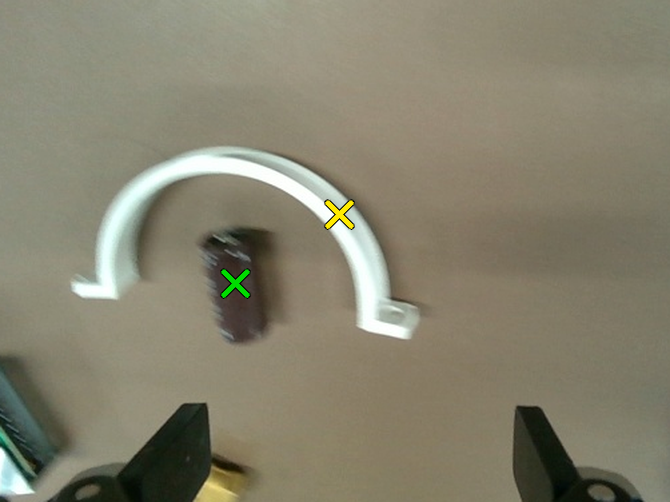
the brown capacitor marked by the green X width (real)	2.7 centimeters
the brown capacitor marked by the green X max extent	6.4 centimeters
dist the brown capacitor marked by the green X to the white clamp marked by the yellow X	7.2 centimeters
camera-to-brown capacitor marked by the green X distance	28.3 centimeters
